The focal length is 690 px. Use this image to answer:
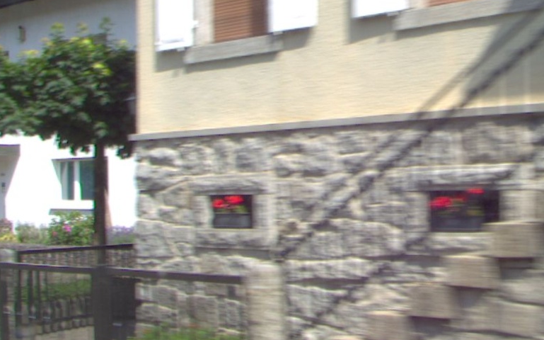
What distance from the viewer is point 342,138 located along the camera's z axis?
230 inches

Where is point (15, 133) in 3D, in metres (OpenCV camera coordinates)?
(-2.94, -0.39, 8.71)

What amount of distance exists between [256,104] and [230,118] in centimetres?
35

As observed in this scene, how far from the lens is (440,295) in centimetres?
387

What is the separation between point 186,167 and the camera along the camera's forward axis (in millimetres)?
7103

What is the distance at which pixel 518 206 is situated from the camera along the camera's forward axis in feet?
15.7

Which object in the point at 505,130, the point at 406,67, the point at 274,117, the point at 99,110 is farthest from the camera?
the point at 99,110

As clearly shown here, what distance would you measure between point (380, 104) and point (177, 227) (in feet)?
8.40

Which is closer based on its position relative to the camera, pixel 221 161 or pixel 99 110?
pixel 221 161

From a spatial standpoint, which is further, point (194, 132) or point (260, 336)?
point (194, 132)

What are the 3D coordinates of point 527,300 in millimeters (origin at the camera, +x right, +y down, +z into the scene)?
(1391, 678, 3594)

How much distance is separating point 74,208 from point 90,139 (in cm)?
851

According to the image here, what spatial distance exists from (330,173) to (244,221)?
1068mm

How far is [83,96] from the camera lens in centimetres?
954

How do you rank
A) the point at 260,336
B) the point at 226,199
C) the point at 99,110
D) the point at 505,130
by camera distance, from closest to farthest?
the point at 260,336 < the point at 505,130 < the point at 226,199 < the point at 99,110

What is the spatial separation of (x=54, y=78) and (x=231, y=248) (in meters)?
4.38

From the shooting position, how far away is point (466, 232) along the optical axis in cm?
504

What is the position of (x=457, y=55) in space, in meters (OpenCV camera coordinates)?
(1.42, -0.84, 5.25)

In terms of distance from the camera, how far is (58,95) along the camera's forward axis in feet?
31.6

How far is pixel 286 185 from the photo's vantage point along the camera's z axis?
6.22 meters

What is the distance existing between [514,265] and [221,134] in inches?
145

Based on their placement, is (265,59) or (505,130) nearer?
(505,130)

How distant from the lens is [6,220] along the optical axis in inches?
751
